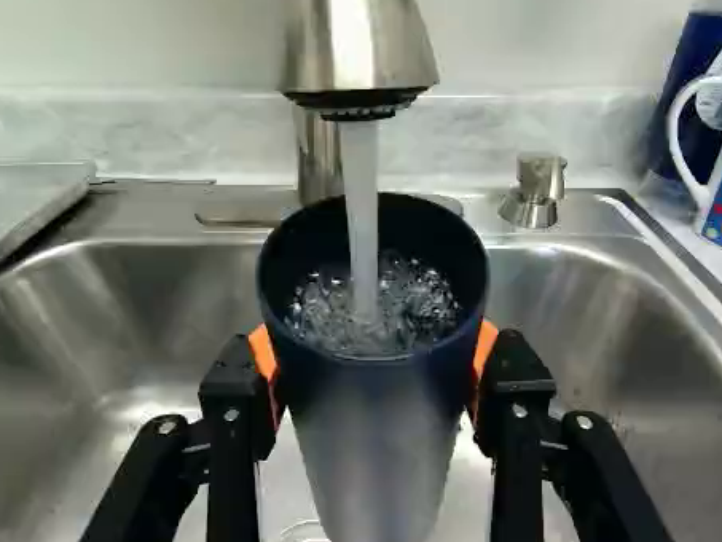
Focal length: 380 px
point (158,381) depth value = 42.9 cm.
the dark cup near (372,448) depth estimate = 11.3 cm.
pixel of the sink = (120,346)
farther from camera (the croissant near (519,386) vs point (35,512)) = Not in view.
